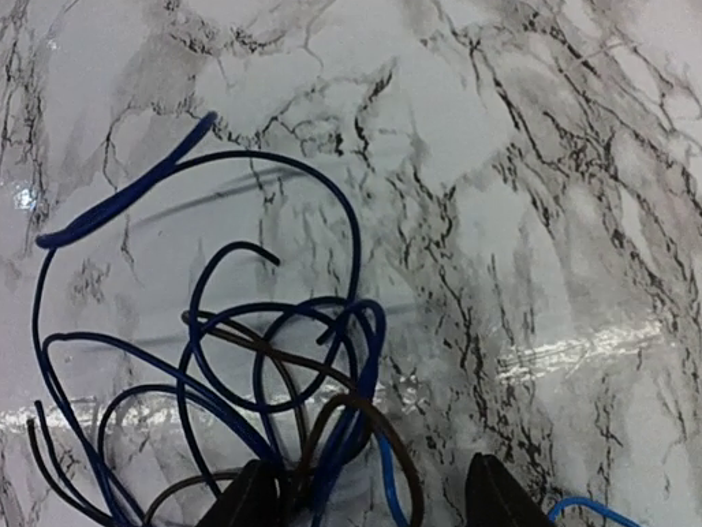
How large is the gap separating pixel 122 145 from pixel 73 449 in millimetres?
102

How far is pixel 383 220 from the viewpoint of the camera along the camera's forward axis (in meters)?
0.118

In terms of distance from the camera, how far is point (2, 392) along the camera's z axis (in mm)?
136

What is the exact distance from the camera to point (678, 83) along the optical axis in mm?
107

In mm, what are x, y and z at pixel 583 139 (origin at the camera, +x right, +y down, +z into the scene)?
(61, -32, 110)

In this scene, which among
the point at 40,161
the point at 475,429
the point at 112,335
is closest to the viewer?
the point at 475,429

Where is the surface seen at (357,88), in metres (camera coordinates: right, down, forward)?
(0.002, -0.050, 0.128)

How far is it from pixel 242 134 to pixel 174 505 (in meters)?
0.108

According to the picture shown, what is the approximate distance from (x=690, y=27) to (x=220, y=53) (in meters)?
0.156

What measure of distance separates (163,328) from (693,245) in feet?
0.473

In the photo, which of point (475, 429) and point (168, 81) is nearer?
point (475, 429)

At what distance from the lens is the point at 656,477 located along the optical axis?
0.290ft

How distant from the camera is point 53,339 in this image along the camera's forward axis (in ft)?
0.440

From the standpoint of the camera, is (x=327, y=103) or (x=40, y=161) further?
(x=40, y=161)

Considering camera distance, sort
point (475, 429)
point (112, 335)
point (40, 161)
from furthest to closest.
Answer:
point (40, 161) > point (112, 335) > point (475, 429)

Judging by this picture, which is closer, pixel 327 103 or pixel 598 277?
pixel 598 277

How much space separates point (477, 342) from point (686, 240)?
61mm

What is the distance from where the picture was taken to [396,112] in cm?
12.4

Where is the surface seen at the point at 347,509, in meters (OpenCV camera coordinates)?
(-0.001, 0.060, 0.104)

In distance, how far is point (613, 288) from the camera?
101 millimetres

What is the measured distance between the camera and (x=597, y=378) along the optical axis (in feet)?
0.320

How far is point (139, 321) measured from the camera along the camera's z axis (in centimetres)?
12.8

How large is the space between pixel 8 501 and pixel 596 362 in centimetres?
19.6
